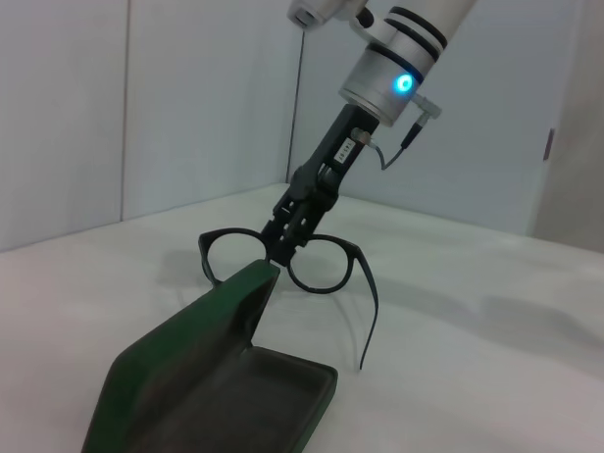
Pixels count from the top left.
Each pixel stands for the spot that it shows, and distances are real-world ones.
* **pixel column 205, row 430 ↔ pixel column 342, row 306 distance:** 24 cm
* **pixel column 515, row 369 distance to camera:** 46 cm
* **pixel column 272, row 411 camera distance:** 33 cm
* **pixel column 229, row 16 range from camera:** 77 cm
